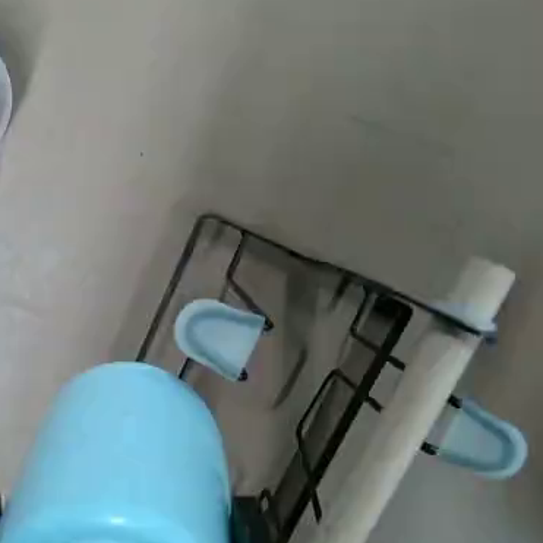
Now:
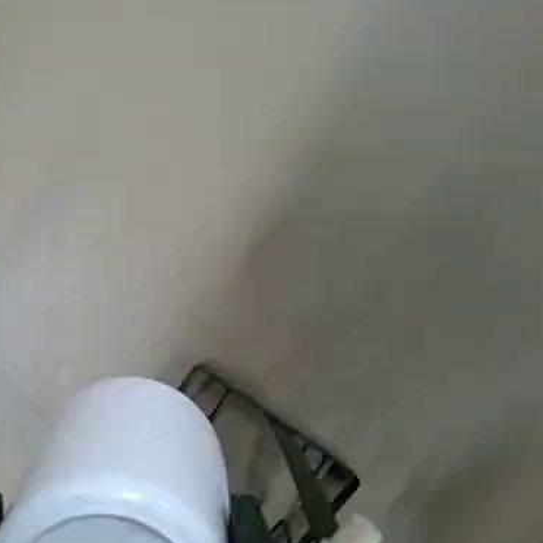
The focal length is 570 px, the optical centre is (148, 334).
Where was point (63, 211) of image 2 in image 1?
[9, 55]
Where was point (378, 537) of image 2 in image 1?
[509, 280]
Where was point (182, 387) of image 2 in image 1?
[190, 244]
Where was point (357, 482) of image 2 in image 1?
[409, 312]
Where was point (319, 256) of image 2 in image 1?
[322, 53]
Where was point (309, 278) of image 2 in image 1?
[314, 82]
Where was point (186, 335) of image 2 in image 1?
[183, 180]
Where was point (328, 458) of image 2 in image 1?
[371, 292]
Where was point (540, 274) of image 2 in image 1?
out of view
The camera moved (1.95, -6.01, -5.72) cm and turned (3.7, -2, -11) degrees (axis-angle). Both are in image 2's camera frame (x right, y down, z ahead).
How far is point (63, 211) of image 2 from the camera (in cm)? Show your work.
Same point in image 1: (9, 55)
Lens distortion: small
Corrected for the turn = (9, 55) rotated by (-3.7, 2, 11) degrees = (84, 82)
Disparity in y = 82 − 211 = -129 px
Pixels from centre = 82 − 334 = -252 px
Depth = (focal length × move down − pixels from centre × move ahead) / disparity = (570 × (-6.01) − (-252) × (-5.72)) / (-129) = (-3425.7 − 1441.44) / (-129) = -4867.14 / (-129) = 37.7 cm
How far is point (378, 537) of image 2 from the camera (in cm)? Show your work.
Same point in image 1: (509, 280)
Lens distortion: small
Corrected for the turn = (509, 280) rotated by (-3.7, 2, 11) degrees = (538, 389)
Disparity in x = 538 − 378 = 160 px
Pixels from centre = 538 − 148 = 390 px
Depth = (focal length × move right − pixels from centre × move ahead) / disparity = (570 × 1.95 − 390 × (-5.72)) / 160 = (1111.5 − (-2230.8)) / 160 = 3342.3 / 160 = 20.9 cm
